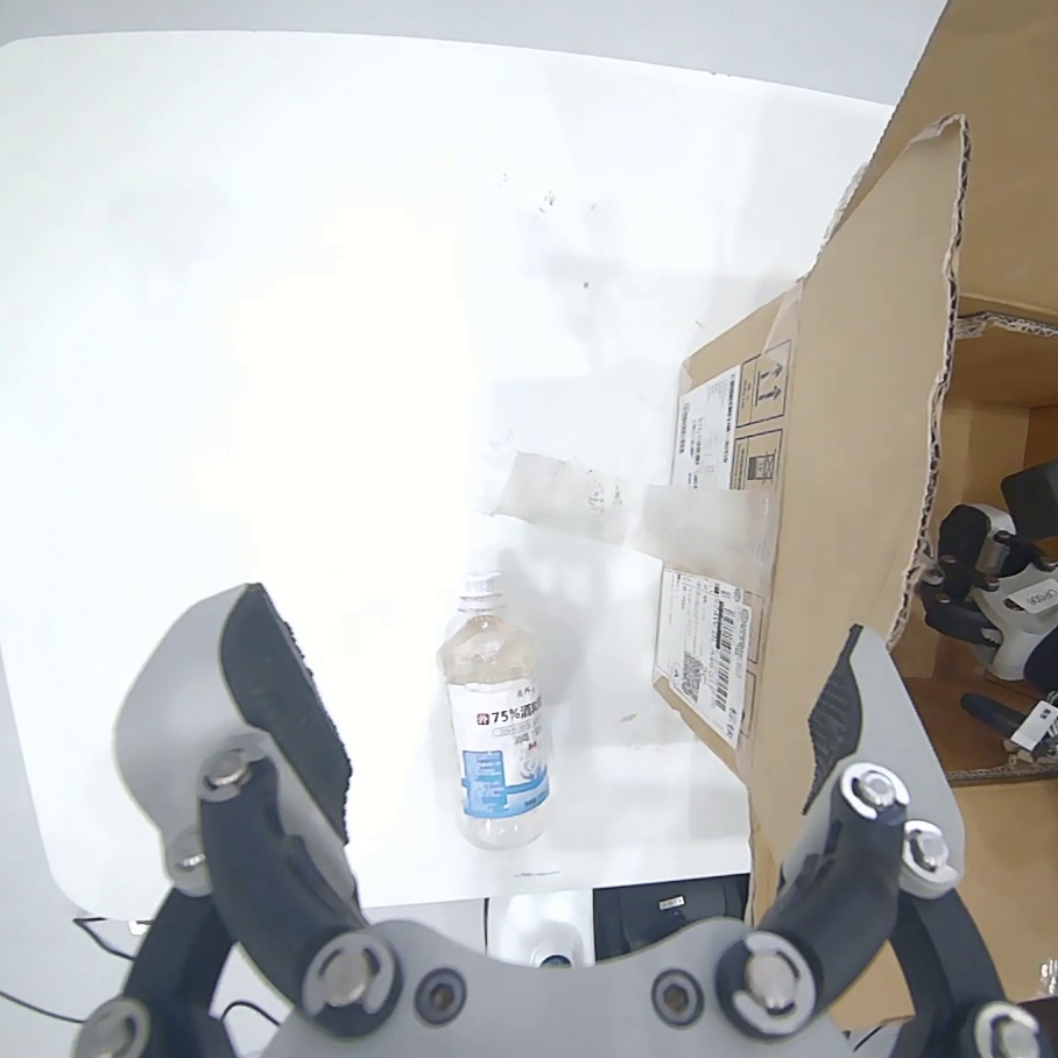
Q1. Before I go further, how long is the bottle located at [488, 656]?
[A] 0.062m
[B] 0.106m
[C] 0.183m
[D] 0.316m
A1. C

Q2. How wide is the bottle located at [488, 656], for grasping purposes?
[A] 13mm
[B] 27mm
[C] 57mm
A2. C

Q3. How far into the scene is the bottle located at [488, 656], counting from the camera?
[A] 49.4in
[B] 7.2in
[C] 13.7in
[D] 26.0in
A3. C

